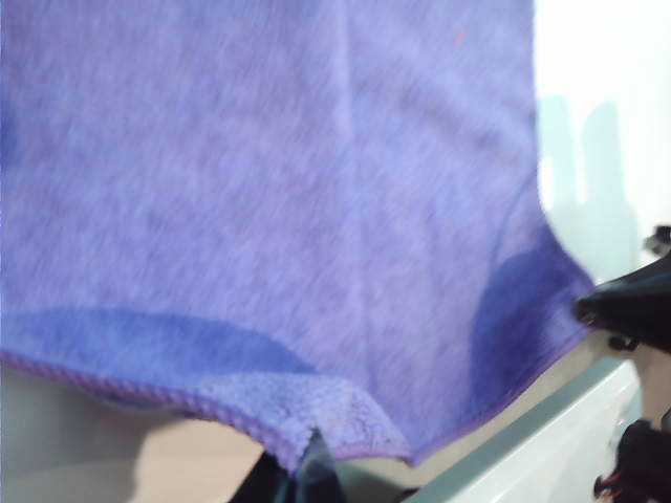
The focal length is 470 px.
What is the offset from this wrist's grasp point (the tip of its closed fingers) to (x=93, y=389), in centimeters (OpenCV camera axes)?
(-6.3, 0.2, 4.3)

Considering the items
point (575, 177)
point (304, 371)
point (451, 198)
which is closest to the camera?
point (304, 371)

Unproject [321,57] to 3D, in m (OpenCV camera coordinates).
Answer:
(-0.009, -0.073, 0.177)

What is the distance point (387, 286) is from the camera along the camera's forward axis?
218mm

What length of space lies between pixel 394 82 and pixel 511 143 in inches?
3.79

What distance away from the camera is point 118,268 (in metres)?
0.143

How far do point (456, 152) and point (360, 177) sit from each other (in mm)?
68

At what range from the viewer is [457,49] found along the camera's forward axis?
232 millimetres

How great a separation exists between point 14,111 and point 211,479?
132 millimetres

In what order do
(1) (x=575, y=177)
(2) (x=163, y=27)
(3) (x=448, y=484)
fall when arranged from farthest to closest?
(1) (x=575, y=177), (3) (x=448, y=484), (2) (x=163, y=27)

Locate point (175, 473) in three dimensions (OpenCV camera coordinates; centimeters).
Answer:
(-5.7, 7.5, 16.2)

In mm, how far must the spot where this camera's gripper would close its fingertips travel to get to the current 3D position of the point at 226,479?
97

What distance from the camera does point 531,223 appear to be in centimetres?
28.5

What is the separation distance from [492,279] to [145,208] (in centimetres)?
19.3

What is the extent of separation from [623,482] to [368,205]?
1.241 ft

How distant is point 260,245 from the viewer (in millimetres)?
174

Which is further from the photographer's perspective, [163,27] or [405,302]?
[405,302]

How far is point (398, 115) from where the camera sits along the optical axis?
211mm

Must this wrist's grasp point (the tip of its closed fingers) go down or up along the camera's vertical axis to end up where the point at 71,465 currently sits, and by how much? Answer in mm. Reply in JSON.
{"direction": "down", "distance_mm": 25}

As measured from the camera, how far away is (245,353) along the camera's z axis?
6.66 inches

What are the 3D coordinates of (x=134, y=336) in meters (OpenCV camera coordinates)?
(-0.063, 0.025, 0.144)

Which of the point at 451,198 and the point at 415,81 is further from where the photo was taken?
the point at 451,198

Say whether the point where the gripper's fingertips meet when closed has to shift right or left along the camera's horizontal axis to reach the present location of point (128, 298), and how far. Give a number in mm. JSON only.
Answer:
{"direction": "left", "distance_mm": 56}

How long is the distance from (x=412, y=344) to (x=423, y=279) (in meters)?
0.032

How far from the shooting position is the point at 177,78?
147 mm

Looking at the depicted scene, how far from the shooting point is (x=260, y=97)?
0.542 feet

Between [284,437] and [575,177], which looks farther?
[575,177]
